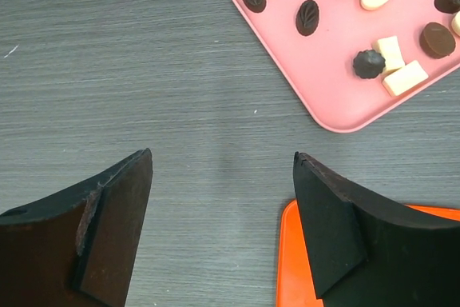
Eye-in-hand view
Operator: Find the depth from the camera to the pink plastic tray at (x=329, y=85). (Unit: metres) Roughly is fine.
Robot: 0.32
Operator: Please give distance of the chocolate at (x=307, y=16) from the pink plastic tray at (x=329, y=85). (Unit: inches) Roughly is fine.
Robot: 3
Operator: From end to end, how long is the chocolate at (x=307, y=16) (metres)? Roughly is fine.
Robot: 0.04
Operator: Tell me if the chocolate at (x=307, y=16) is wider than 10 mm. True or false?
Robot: True.
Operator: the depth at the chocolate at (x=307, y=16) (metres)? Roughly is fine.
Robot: 0.32
